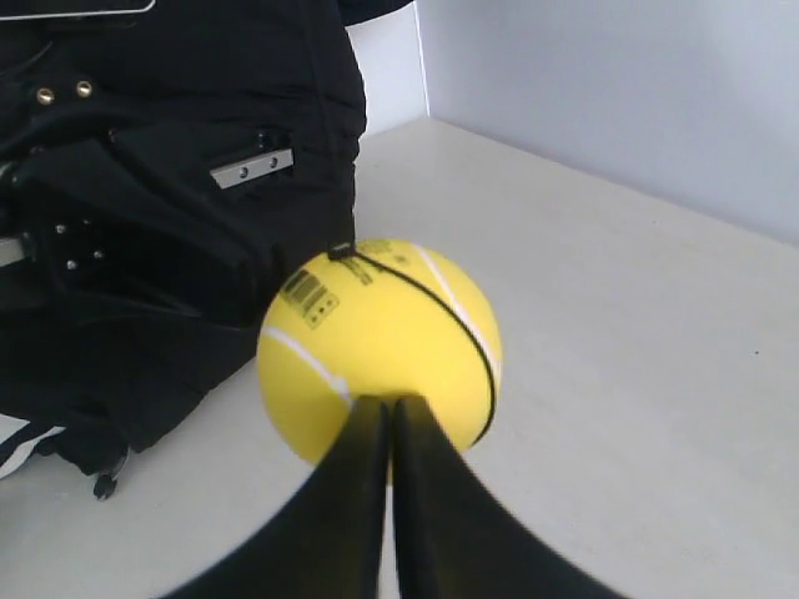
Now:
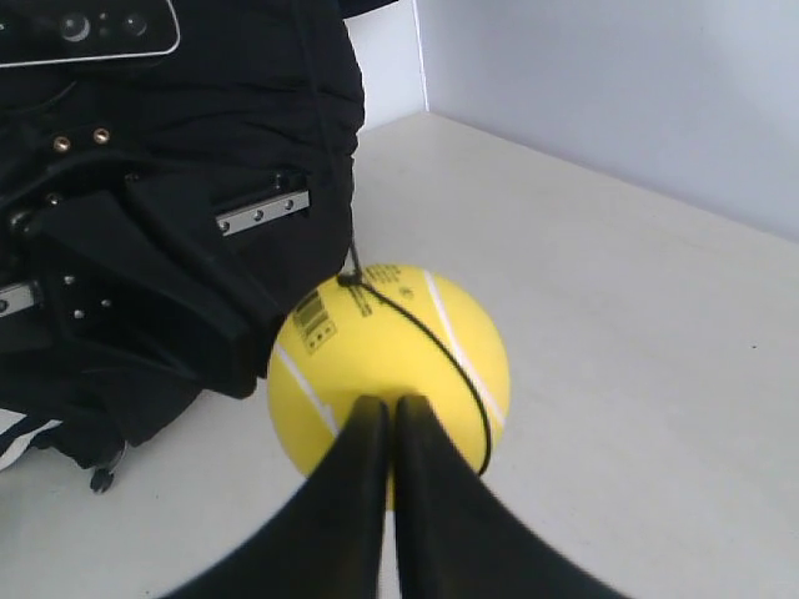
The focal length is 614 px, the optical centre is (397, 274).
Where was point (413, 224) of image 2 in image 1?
[415, 229]
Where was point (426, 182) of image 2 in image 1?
[427, 188]
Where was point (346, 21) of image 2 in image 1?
[347, 28]
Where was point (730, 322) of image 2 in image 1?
[732, 326]
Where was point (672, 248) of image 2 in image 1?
[673, 253]
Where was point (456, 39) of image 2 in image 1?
[457, 45]
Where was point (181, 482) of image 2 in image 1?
[183, 488]
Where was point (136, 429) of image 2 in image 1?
[139, 435]
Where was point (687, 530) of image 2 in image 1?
[688, 535]
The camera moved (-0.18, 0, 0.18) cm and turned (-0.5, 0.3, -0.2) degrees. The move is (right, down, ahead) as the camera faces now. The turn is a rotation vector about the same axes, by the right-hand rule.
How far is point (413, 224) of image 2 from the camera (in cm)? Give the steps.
Match in image 1: (415, 229)
Lens distortion: small
Corrected for the turn = (415, 229) rotated by (0.5, -0.3, 0.2) degrees = (412, 224)
Disparity in x = 412 − 413 = -1 px, too small to triangulate
Depth by eye ≈ 72.6 cm
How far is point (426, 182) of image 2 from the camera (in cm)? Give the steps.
Match in image 1: (427, 188)
Lens distortion: small
Corrected for the turn = (427, 188) rotated by (0.5, -0.3, 0.2) degrees = (424, 183)
Disparity in x = 424 − 426 = -2 px, too small to triangulate
Depth by eye ≈ 82.6 cm
